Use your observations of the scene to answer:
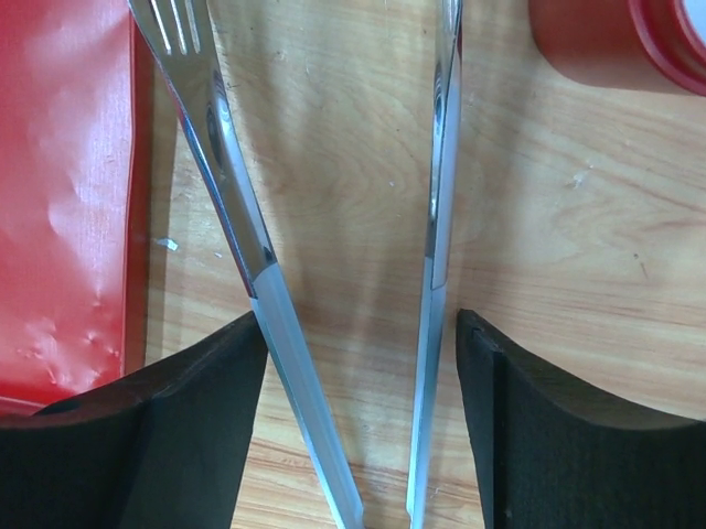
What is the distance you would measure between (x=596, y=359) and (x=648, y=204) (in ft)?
0.175

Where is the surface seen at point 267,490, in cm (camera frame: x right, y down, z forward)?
(-3.2, 8.7, 18.3)

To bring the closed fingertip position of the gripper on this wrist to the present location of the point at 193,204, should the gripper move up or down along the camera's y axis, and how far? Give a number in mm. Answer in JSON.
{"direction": "up", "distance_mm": 36}

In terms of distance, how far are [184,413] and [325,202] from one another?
0.072 m

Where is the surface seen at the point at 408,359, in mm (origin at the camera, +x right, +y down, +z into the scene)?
(19, 32, 157)

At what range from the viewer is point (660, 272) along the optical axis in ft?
0.458

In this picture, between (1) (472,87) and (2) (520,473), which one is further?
(1) (472,87)

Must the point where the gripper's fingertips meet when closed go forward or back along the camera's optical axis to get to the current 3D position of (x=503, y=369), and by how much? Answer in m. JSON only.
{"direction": "back", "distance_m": 0.054}

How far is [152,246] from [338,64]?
7.8cm

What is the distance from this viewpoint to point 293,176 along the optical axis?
0.450 ft

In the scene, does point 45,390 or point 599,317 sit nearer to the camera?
point 599,317

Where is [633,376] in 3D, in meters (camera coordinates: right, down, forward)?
(0.095, 0.038, 0.154)

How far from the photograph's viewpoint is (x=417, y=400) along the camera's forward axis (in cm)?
15.9

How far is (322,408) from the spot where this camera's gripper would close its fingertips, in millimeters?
31

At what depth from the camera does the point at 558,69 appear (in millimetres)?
120

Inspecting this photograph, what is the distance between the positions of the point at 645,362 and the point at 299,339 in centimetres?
11.4

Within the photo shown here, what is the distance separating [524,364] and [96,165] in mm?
125

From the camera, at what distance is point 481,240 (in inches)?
5.52

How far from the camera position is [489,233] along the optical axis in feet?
0.457

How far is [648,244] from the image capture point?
0.448 feet

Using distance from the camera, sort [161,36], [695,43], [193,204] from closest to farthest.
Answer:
[695,43] < [161,36] < [193,204]

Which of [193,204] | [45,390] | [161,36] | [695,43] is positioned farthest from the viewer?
[45,390]

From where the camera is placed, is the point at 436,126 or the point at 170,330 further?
the point at 170,330

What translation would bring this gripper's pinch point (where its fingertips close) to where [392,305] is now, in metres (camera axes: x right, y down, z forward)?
(0.010, -0.006, 0.001)

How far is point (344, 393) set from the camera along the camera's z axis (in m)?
0.164

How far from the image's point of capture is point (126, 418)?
70 millimetres

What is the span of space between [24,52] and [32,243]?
0.177 ft
